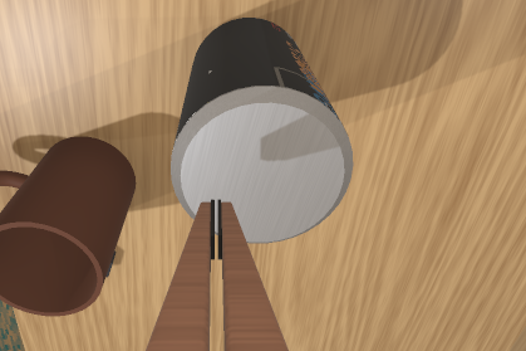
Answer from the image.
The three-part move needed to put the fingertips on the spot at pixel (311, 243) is 7 centimeters right, 13 centimeters down and 15 centimeters forward.
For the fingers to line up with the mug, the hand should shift 8 centimeters left.
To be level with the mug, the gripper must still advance 8 centimeters.
